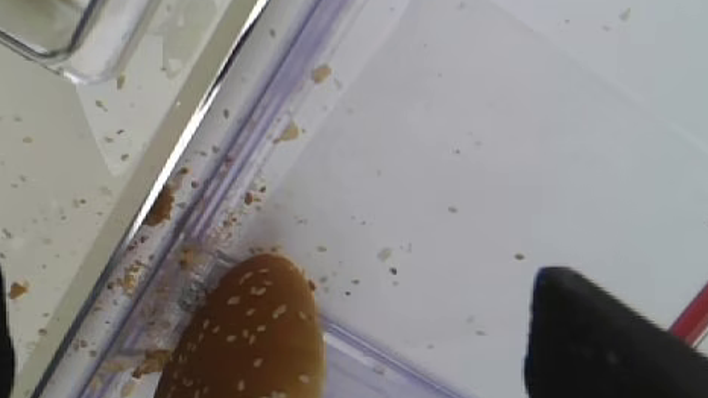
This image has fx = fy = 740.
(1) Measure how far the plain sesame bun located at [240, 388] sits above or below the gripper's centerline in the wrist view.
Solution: Go 64 millimeters down.
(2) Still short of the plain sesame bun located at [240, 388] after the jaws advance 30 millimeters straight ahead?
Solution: yes
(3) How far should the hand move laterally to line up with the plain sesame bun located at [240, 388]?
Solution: Around 7 millimeters left.
